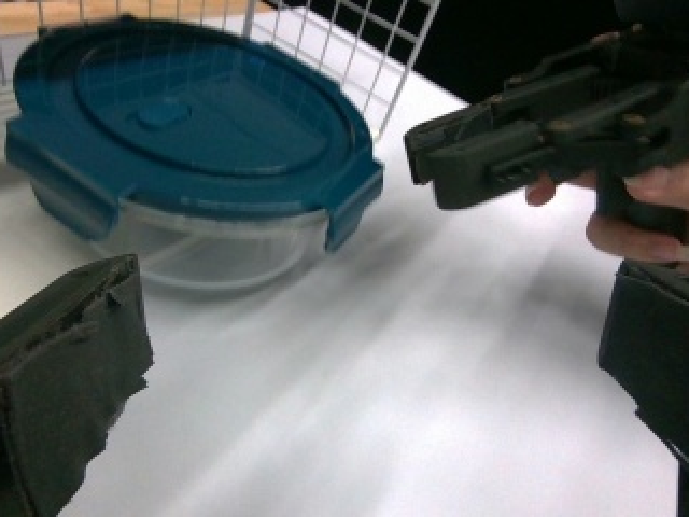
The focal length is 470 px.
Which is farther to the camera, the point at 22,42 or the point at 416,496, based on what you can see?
the point at 22,42

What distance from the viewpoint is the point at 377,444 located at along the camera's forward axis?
203mm

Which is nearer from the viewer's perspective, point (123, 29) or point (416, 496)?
point (416, 496)

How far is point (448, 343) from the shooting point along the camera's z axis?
26.0 centimetres

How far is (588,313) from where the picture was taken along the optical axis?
1.063ft

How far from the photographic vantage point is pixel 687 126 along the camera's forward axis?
158mm

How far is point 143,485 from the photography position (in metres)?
0.161

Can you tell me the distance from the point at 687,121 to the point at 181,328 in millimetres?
209

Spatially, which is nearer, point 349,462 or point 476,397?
point 349,462

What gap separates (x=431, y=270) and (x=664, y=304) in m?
0.224

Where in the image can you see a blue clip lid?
(190, 130)

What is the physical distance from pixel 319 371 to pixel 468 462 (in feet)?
0.257

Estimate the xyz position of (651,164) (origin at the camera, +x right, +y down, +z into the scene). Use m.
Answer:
(0.106, -0.032, 0.164)

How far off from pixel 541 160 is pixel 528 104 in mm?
51

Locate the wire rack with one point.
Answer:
(347, 42)

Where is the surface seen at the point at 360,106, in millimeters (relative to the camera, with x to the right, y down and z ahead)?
(14, -138, 424)

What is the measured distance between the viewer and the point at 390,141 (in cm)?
40.4

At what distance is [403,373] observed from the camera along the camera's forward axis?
23.5 cm

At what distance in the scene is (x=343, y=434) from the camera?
0.659 feet

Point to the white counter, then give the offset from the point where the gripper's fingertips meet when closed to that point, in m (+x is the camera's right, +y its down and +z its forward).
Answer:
(390, 356), offset (0.017, 0.044, 0.127)
